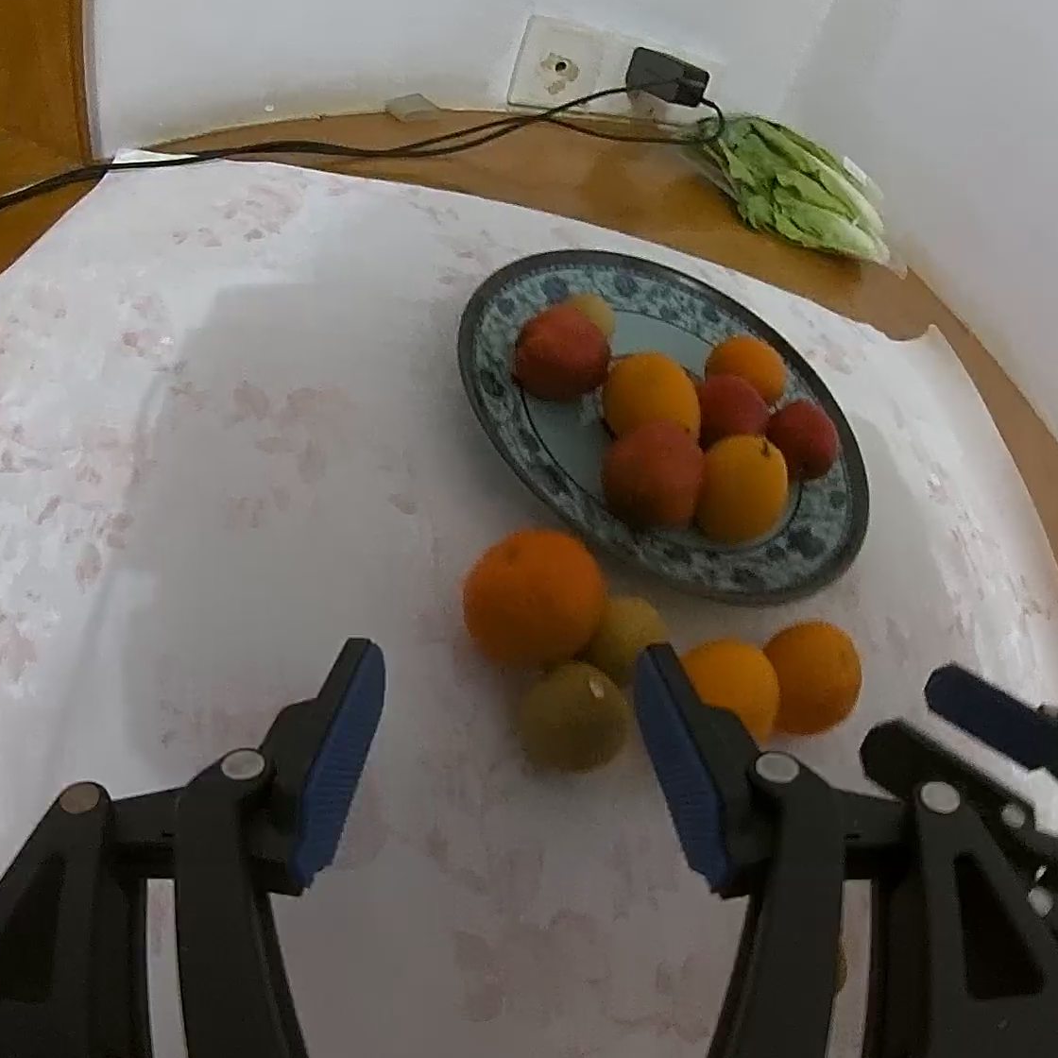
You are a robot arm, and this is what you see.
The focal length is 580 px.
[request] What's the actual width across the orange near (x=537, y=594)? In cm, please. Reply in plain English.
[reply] To fit around the orange near (x=537, y=594), the fingers should spread 3.5 centimetres.
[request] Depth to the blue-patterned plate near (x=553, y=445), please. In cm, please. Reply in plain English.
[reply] The range from the camera to the blue-patterned plate near (x=553, y=445) is 19.1 centimetres.
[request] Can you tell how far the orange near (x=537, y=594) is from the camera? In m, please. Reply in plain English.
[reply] The orange near (x=537, y=594) appears at a camera distance of 0.133 metres.
